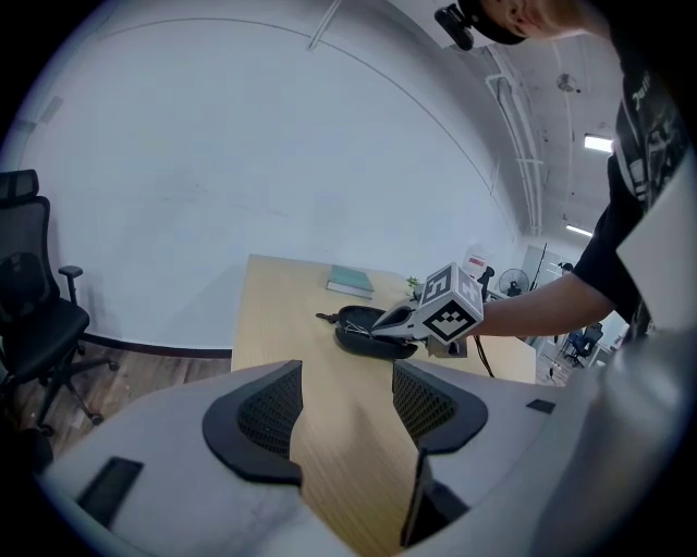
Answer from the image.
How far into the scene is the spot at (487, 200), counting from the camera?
The camera is 180.4 centimetres from the spot at (487, 200).
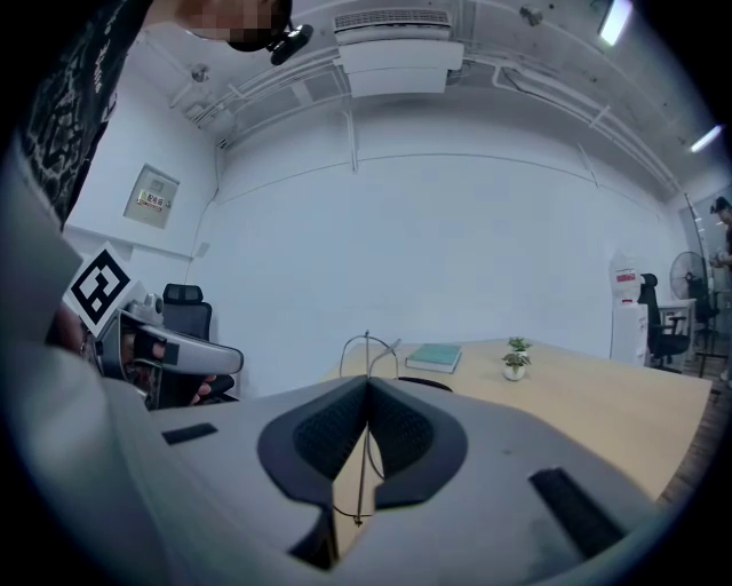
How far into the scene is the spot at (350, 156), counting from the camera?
The camera is 126.3 centimetres from the spot at (350, 156).
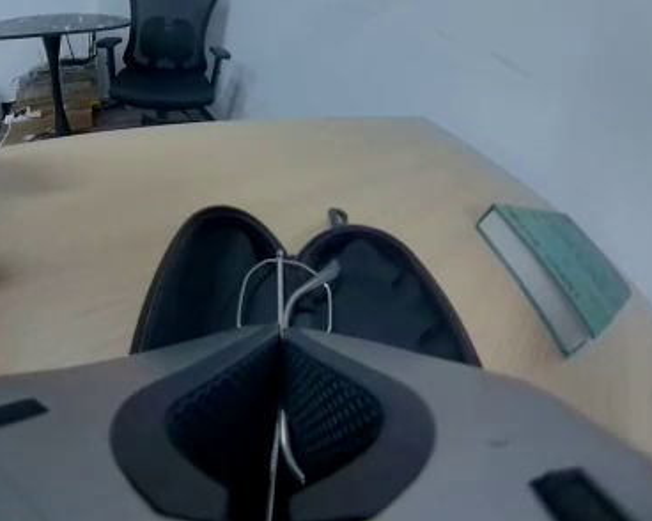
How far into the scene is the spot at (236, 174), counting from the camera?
The camera is 22.1 centimetres from the spot at (236, 174).
